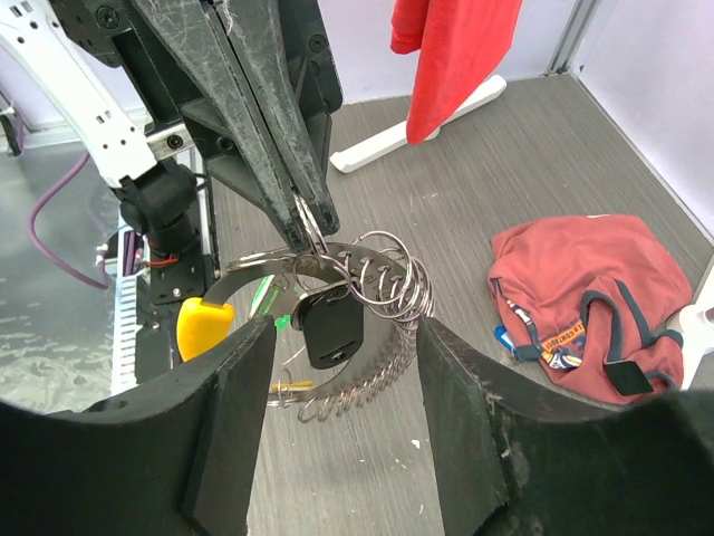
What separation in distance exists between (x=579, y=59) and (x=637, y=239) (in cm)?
45.7

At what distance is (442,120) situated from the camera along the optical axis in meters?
0.548

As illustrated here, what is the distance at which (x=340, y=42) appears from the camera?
748 millimetres

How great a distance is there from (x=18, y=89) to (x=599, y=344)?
2.981ft

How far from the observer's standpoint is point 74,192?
0.667 m

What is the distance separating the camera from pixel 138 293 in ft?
1.875

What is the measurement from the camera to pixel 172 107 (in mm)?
170

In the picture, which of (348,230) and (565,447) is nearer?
(565,447)

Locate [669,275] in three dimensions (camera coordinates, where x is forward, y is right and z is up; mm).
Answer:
(557, 410, -3)

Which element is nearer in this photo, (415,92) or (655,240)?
(415,92)

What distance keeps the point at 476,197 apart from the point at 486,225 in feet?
0.179

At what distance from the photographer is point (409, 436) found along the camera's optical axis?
0.486 metres

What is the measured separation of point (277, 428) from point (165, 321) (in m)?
0.199

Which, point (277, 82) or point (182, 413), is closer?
point (182, 413)

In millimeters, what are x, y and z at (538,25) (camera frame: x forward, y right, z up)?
(804, 347, 459)

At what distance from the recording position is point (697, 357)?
515mm

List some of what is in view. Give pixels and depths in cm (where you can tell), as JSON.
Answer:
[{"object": "yellow key", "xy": [204, 326], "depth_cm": 14.3}, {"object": "black key", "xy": [331, 325], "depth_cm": 14.3}, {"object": "keyring", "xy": [393, 275]}, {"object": "green key", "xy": [263, 299]}]

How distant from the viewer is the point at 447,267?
60.5 cm
